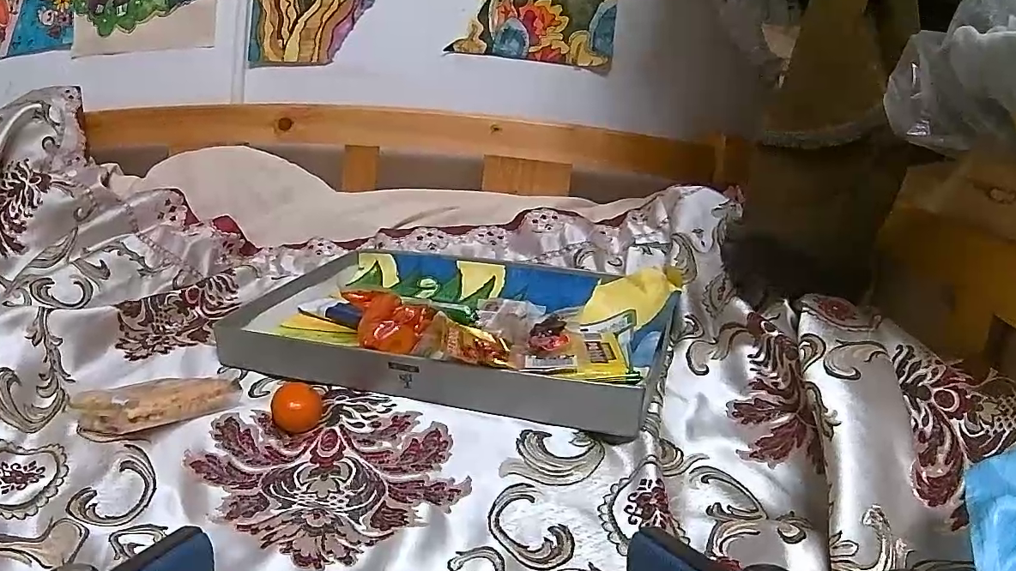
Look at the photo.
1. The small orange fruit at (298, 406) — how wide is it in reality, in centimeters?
Roughly 3.6 centimeters.
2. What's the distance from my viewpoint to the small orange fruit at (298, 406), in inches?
Roughly 16.4 inches.
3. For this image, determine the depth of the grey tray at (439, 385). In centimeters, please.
Roughly 44.7 centimeters.
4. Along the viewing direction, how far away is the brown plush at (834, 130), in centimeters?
Roughly 40.0 centimeters.
